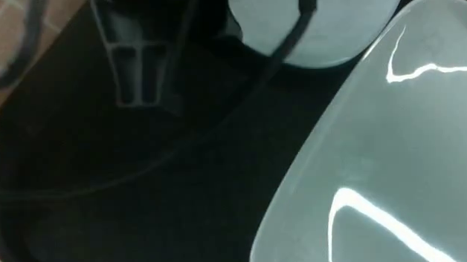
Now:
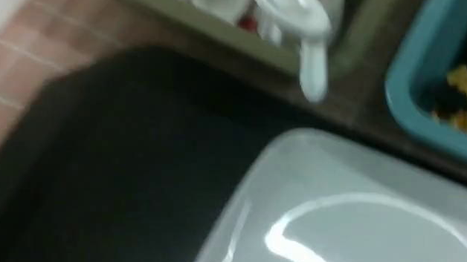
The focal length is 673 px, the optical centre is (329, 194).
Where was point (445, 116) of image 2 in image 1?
out of view
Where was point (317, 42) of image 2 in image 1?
out of view
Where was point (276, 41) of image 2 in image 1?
out of view
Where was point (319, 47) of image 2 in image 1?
out of view
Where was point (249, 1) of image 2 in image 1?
out of view
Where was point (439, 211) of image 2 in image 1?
out of view
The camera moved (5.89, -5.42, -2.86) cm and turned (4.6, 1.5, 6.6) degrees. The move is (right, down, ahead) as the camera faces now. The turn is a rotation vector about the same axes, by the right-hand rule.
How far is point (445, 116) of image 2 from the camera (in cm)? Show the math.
In image 1: out of view, so can't triangulate
Depth ≈ 49.7 cm
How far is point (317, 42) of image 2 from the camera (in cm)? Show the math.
In image 1: out of view, so can't triangulate
Depth ≈ 41.1 cm
